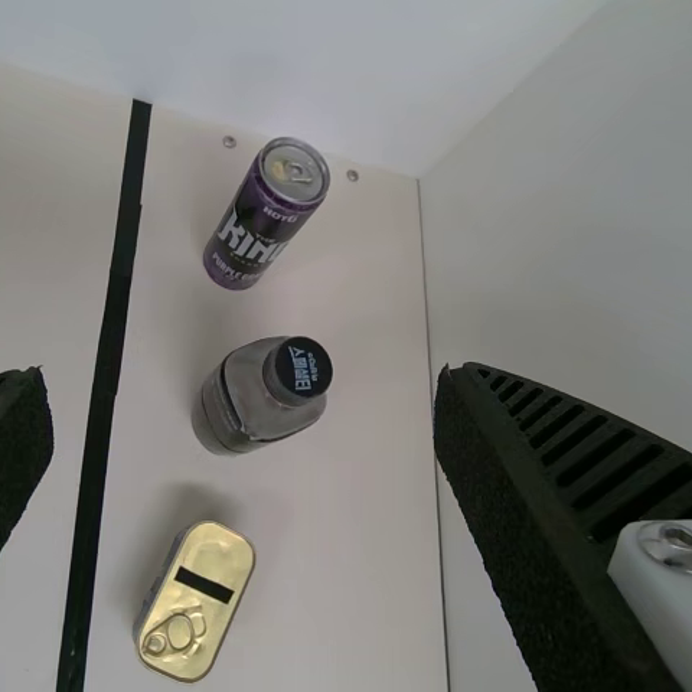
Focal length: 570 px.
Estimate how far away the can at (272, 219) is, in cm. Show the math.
True size ~ 5.2 cm
Endpoints: (235, 195), (294, 234)
Size in the image = sqrt((294 - 235)**2 + (234 - 195)**2) = 71 px
Distance = focal length * true size / size in the image = 570 * 5.2 / 71 = 41.7 cm
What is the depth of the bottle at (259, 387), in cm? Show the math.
True size ~ 6.3 cm
Endpoints: (244, 347), (279, 438)
Size in the image = sqrt((279 - 244)**2 + (438 - 347)**2) = 97 px
Distance = focal length * true size / size in the image = 570 * 6.3 / 97 = 37.0 cm
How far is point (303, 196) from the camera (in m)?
0.396
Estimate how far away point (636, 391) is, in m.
0.368
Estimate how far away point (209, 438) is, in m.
0.451
